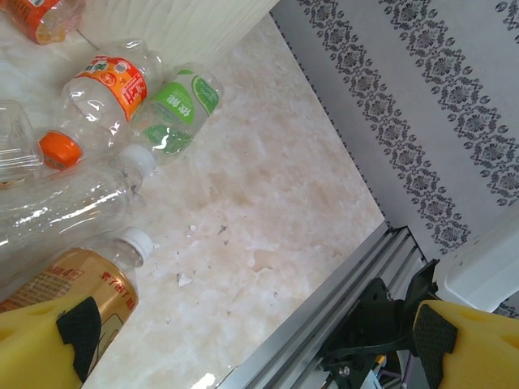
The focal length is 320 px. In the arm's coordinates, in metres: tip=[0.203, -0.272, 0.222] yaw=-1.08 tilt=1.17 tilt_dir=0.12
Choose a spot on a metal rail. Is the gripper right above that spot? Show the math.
Metal rail: at (324, 316)
Where the gripper would land: (68, 363)
Error right in the picture: about 0.290 m
Error up in the picture: about 0.074 m
Picture right, in the arm's axes = (cos(yaw), sin(yaw)) = (cos(-1.08), sin(-1.08)) = (0.471, -0.882)
Picture up, in the arm's axes = (-sin(yaw), cos(yaw)) = (0.882, 0.471)
Move = error right * picture right + error up * picture up = 0.290 * (0.471, -0.882) + 0.074 * (0.882, 0.471) = (0.202, -0.221) m
Goal = tip + move = (0.203, -0.272) + (0.202, -0.221) = (0.405, -0.493) m
Length of the move = sqrt(0.202^2 + (-0.221)^2) = 0.299 m
Lined up (within 0.02 m)? 0.299 >= 0.02, so no
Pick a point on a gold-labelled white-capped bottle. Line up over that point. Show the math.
Gold-labelled white-capped bottle: at (89, 284)
Where the gripper would land: (68, 363)
Error right in the picture: about -0.015 m (as if seen from straight overhead; perspective puts the point's pixel right of the landing spot)
Error up in the picture: about 0.039 m
Picture right, in the arm's axes = (cos(yaw), sin(yaw)) = (cos(-1.08), sin(-1.08)) = (0.471, -0.882)
Picture up, in the arm's axes = (-sin(yaw), cos(yaw)) = (0.882, 0.471)
Move = error right * picture right + error up * picture up = -0.015 * (0.471, -0.882) + 0.039 * (0.882, 0.471) = (0.027, 0.032) m
Goal = tip + move = (0.203, -0.272) + (0.027, 0.032) = (0.230, -0.240) m
Length of the move = sqrt(0.027^2 + 0.032^2) = 0.042 m
Lined up before the move (within 0.02 m)? 0.042 >= 0.02, so no
